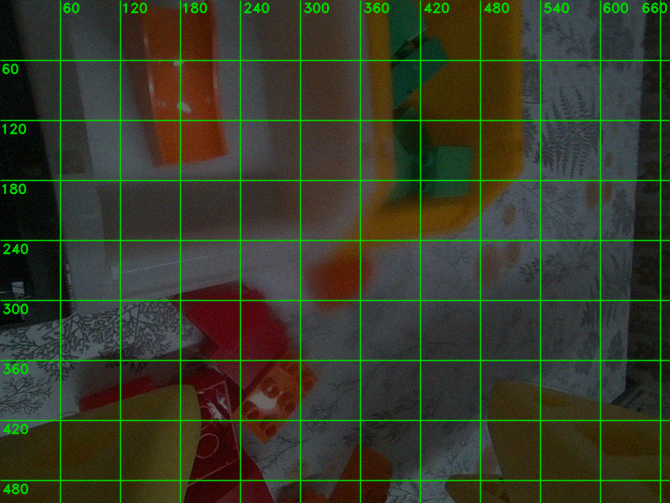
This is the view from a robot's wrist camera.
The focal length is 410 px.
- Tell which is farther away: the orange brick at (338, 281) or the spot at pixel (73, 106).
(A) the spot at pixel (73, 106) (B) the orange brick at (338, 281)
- (B) the orange brick at (338, 281)
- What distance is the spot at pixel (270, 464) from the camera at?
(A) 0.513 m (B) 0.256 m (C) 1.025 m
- (B) 0.256 m
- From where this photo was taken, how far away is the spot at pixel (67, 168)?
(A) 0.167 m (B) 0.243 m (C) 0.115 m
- (C) 0.115 m
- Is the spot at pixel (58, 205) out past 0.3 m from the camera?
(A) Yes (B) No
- (B) No
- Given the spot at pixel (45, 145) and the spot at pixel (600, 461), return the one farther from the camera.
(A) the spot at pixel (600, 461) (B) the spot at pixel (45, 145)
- (B) the spot at pixel (45, 145)
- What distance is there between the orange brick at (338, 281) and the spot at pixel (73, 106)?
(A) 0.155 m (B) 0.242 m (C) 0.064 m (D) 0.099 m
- (A) 0.155 m
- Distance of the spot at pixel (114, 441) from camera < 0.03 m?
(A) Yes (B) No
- (B) No
